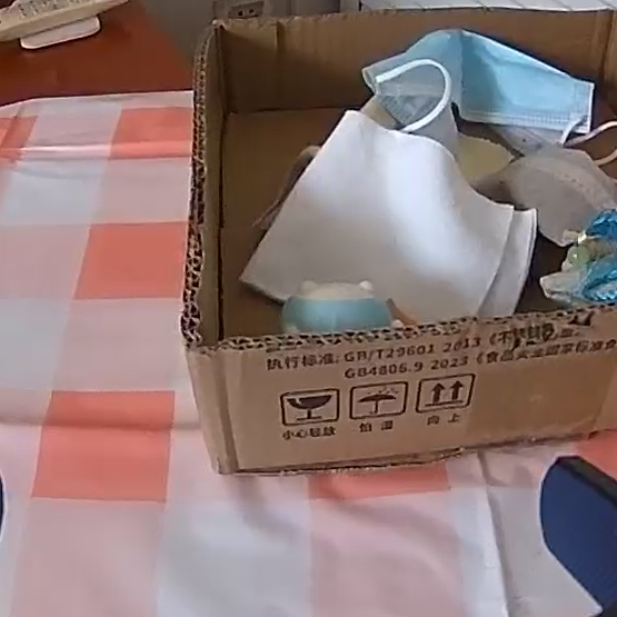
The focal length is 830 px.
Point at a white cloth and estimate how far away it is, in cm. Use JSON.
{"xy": [404, 214], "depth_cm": 36.2}
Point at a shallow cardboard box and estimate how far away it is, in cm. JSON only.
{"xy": [504, 398], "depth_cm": 29.3}
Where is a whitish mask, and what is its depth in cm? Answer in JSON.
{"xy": [565, 191], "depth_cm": 36.2}
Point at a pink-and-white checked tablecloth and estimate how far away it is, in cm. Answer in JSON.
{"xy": [80, 298], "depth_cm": 39.6}
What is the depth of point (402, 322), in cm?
33.7
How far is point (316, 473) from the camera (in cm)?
31.8
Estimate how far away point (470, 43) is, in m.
0.452
